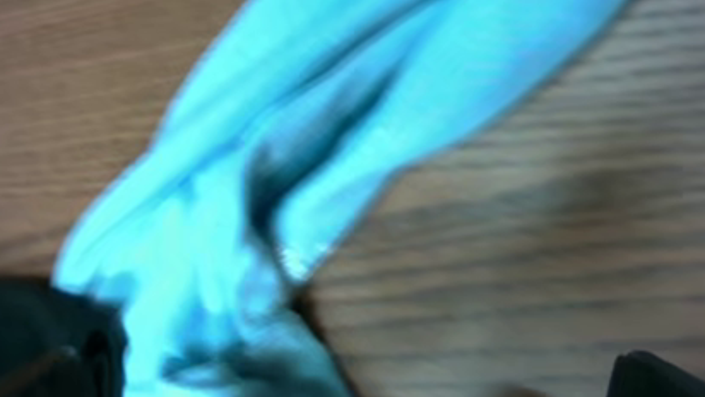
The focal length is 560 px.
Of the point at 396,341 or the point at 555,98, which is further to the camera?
the point at 396,341

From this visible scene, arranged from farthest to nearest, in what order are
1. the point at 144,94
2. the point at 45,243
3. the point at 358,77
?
the point at 45,243, the point at 144,94, the point at 358,77

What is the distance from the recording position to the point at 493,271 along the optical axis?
0.169m

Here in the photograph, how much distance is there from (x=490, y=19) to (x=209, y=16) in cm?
9.9

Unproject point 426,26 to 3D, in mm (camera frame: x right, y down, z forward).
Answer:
(22, -52, 165)

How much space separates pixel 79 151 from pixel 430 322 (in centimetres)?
15.4

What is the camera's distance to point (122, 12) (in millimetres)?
208

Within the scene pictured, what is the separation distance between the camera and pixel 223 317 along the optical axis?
0.195m

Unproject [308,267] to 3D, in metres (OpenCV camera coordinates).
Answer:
(-0.015, 0.023, 0.190)

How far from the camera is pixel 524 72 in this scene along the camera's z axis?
156 mm

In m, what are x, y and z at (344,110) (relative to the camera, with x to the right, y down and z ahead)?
(-0.002, -0.028, 0.176)

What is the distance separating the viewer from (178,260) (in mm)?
200

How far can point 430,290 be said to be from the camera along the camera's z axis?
17.7 centimetres

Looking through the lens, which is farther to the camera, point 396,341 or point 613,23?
point 396,341

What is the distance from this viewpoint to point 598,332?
0.526 ft

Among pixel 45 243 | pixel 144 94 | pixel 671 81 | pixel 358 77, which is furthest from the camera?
pixel 45 243

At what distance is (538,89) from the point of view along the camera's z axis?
15.9 centimetres

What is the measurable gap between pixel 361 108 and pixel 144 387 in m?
0.129

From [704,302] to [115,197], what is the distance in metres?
0.194

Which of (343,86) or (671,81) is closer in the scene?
(671,81)

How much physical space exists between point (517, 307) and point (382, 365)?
0.160 ft

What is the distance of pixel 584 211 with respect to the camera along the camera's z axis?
0.518 ft

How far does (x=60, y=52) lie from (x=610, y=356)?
0.227m
